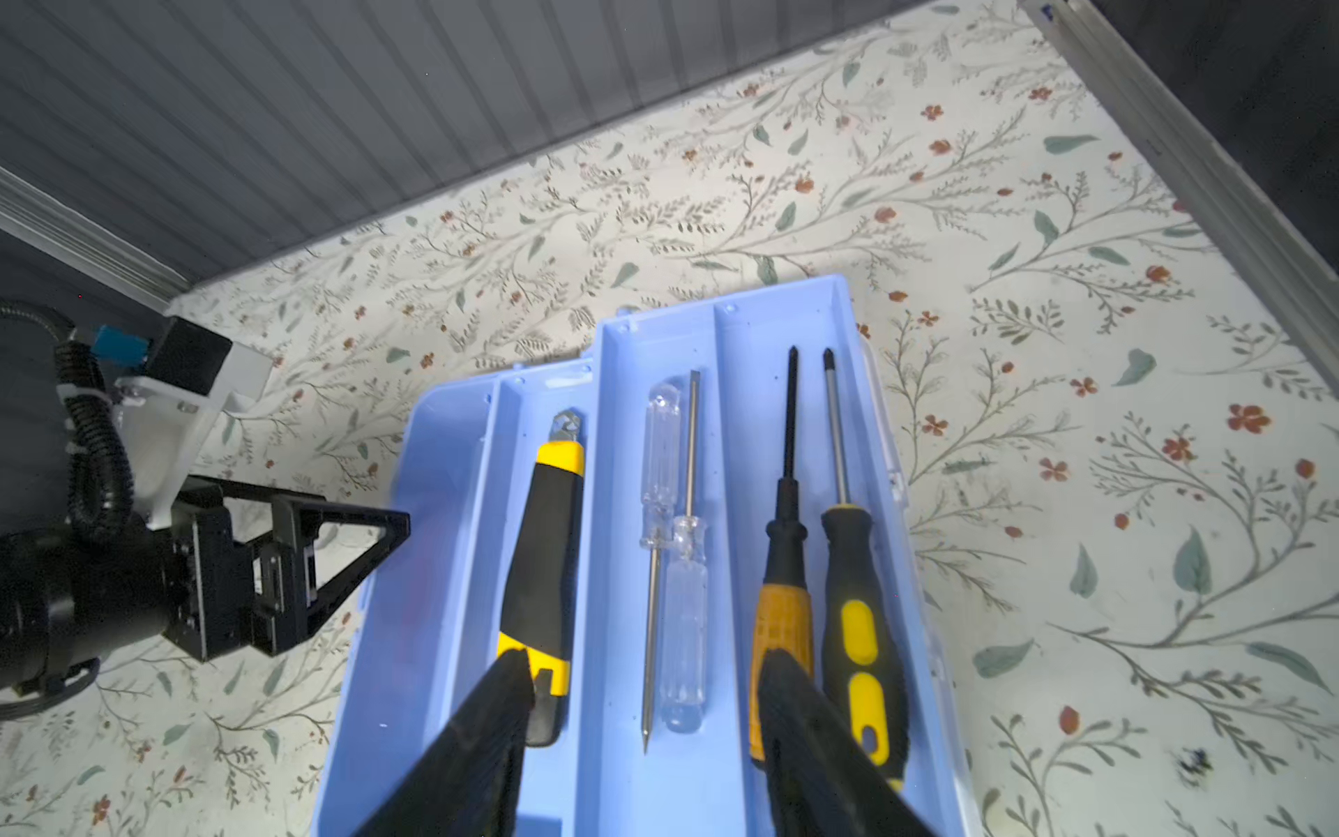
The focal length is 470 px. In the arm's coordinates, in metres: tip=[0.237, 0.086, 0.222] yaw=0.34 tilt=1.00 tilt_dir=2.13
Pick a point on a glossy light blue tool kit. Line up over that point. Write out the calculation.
Glossy light blue tool kit: at (518, 437)
Going straight down, the gripper lands at: (736, 676)
Error right in the picture ≈ -0.135 m
Error up in the picture ≈ 0.134 m
Picture right, in the arm's axes = (cos(yaw), sin(yaw)) = (cos(0.34), sin(0.34)) = (0.943, 0.333)
Picture up, in the arm's axes = (-sin(yaw), cos(yaw)) = (-0.333, 0.943)
Move = error right × picture right + error up × picture up = -0.135 × (0.943, 0.333) + 0.134 × (-0.333, 0.943) = (-0.172, 0.081) m
New position = tip + move = (0.237, 0.086) + (-0.172, 0.081) = (0.065, 0.167) m
Length of the move = √((-0.172)² + 0.081²) = 0.190 m
Lined up to begin with (within 0.02 m)? 0.190 ≥ 0.02, so no
